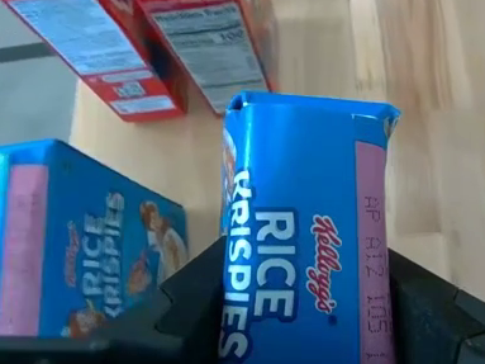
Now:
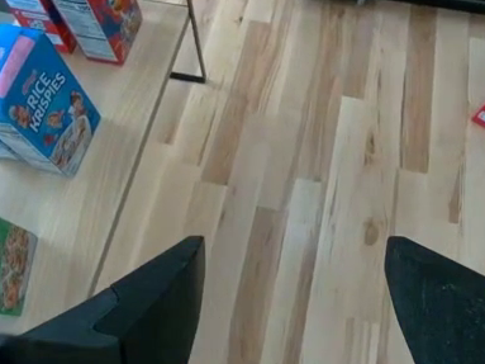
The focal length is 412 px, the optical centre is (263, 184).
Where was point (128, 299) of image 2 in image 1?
on the gripper
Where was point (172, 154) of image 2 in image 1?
hidden
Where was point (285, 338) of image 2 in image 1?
out of view
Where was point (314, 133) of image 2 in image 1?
out of view
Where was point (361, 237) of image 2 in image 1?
out of view
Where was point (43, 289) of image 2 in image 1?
out of view
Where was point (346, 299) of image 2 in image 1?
out of view
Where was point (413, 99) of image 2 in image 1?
out of view
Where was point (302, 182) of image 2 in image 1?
out of view
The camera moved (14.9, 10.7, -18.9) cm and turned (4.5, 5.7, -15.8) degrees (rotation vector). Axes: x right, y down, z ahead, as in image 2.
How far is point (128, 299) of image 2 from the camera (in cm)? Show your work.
Same point in image 1: it moves with the camera, so can't triangulate
Depth by eye ≈ 6.9 cm
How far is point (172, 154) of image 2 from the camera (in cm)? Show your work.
Same point in image 1: hidden, so can't triangulate
Depth by eye ≈ 57.6 cm
